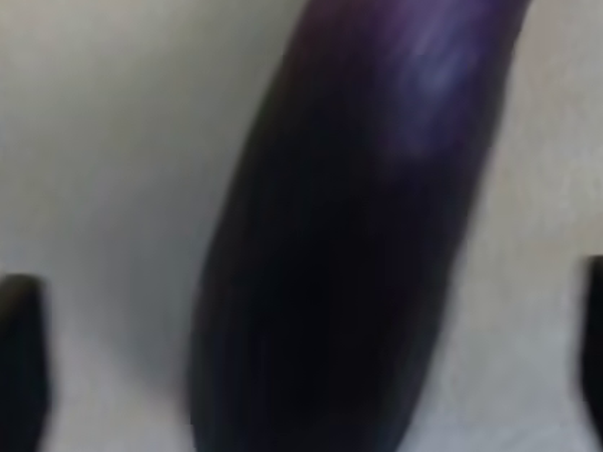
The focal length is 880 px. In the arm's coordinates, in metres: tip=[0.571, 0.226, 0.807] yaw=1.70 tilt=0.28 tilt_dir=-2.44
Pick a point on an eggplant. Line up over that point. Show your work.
Eggplant: at (284, 358)
Spot straight below the gripper: (330, 275)
Offset right in the image ≈ -0.008 m
Offset up in the image ≈ -0.014 m
Image right, in the arm's axes = (cos(yaw), sin(yaw)) = (cos(1.70), sin(1.70)) = (-0.129, 0.992)
Image up, in the arm's axes = (-sin(yaw), cos(yaw)) = (-0.992, -0.129)
Move = offset right × image right + offset up × image up = -0.008 × (-0.129, 0.992) + (-0.014) × (-0.992, -0.129) = (0.015, -0.006) m
Target = tip + move = (0.571, 0.226) + (0.015, -0.006) = (0.586, 0.220) m
Length of the move = √(0.015² + (-0.006)²) = 0.016 m
Lined up to begin with (within 0.02 m)? 0.016 < 0.02, so yes
